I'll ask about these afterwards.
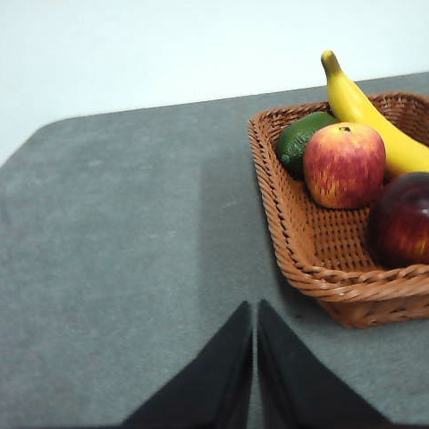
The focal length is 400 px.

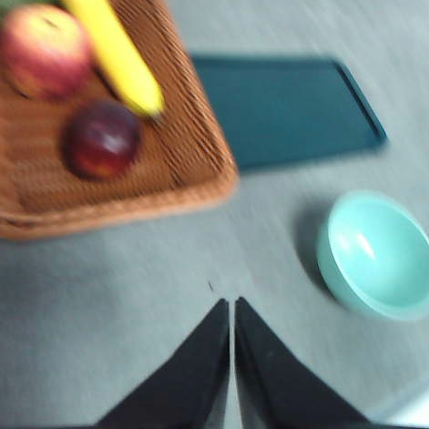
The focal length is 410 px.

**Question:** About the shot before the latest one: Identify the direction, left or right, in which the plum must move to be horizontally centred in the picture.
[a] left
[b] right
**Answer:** [a]

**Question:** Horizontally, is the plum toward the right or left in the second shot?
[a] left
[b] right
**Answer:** [a]

